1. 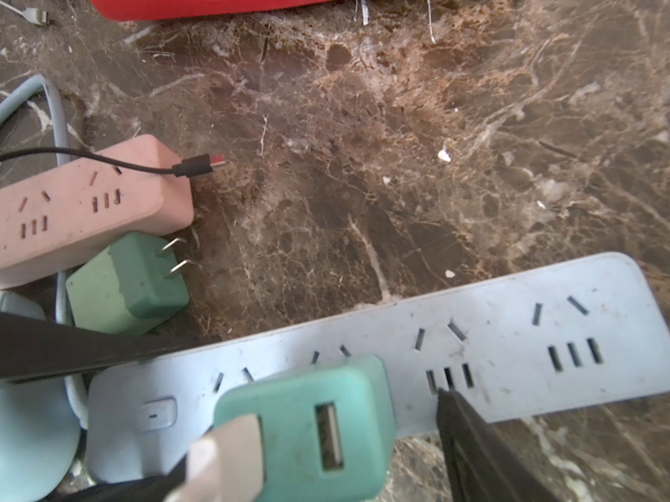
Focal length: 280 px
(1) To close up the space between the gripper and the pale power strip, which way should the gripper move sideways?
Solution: Left
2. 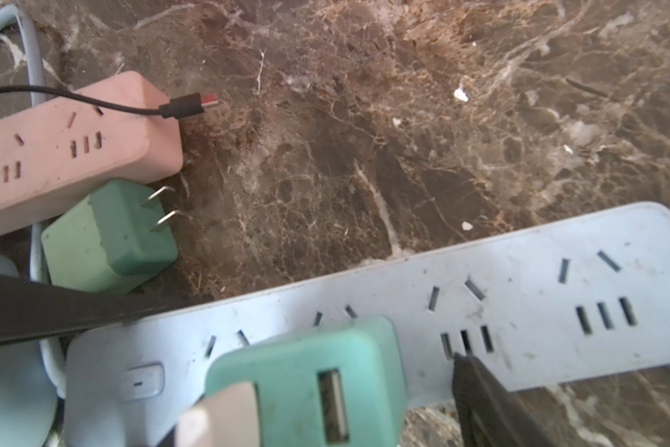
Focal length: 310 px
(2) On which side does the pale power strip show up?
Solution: Left
